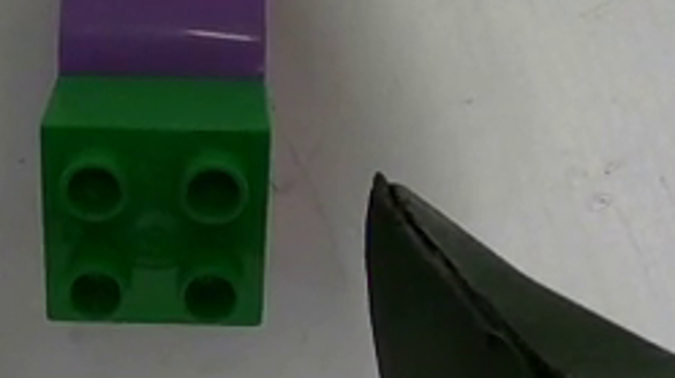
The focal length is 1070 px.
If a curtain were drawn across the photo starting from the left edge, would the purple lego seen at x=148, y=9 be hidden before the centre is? yes
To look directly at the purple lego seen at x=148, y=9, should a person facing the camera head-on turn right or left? right
